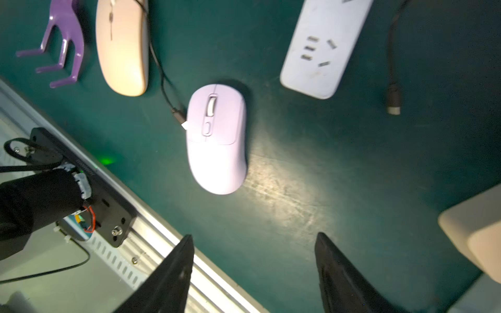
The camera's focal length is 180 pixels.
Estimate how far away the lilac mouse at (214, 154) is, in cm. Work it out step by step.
Real span ≈ 10.3 cm
Edges: (213, 84), (215, 193)
Span in pixels = √((215 − 213)² + (193 − 84)²) = 109 px
Depth = focal length × real span / span in pixels = 180 × 10.3 / 109 = 17.0 cm
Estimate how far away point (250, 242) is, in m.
0.209
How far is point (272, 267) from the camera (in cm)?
20.8
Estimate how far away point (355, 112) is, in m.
0.161
